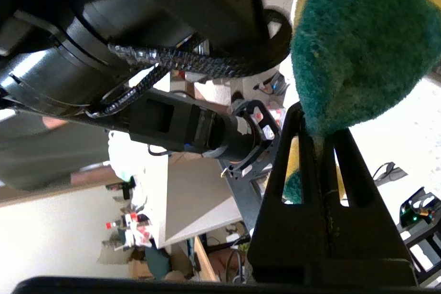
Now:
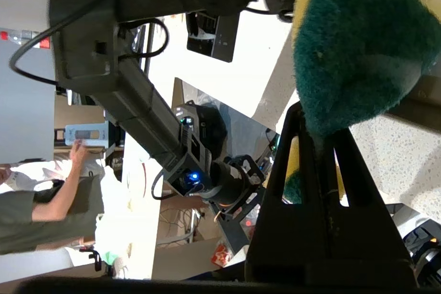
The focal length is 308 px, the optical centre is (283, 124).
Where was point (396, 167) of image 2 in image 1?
out of view
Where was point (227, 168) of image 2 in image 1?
[233, 122]
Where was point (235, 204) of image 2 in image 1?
[244, 162]
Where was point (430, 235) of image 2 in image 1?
out of view
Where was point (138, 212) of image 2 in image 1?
hidden
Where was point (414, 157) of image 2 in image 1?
out of view
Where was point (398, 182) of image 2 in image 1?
out of view
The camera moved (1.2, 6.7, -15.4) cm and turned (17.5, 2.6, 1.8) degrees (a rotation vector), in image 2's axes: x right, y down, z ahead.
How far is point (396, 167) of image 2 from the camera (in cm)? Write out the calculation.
Same point in image 1: out of view, so can't triangulate
Estimated depth ≈ 40.3 cm
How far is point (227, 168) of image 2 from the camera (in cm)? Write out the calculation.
Same point in image 1: (233, 122)
Lens distortion: small
Without the rotation = (233, 122) rotated by (-17.5, -2.6, -1.8) degrees = (217, 221)
Disparity in y = 221 − 168 = 53 px
Pixels from centre = 221 − 124 = 97 px
Depth = (focal length × move down − pixels from centre × move ahead) / disparity = (308 × 6.7 − 97 × (-15.4)) / 53 = (2063.6 − (-1493.8)) / 53 = 3557.4 / 53 = 67.1 cm
